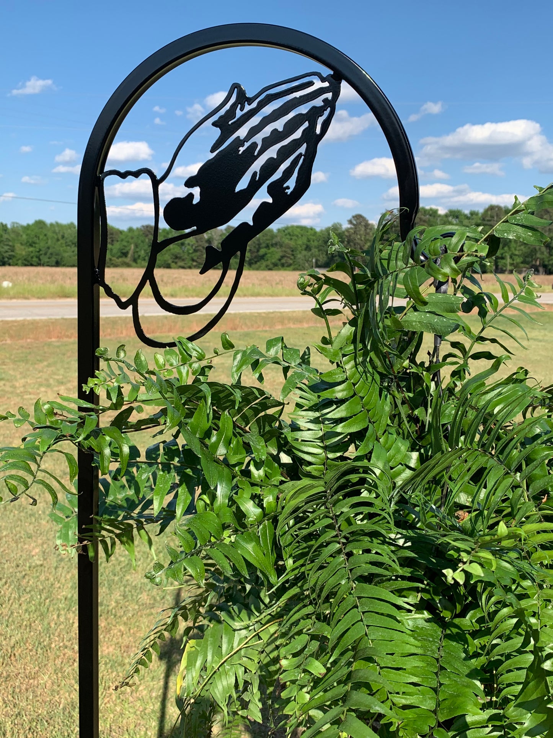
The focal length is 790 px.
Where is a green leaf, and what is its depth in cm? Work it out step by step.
Pixel: (428, 323)
Opposite edges: (401, 319), (458, 327)
Size in the image = √((458 - 401)² + (327 - 319)²) = 58 px
True size ≈ 6.5 cm
Distance = focal length · true size / size in the image = 790 · 6.5 / 58 = 88.5 cm
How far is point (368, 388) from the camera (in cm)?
94.7
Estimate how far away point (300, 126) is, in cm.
110.9
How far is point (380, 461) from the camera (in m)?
0.92
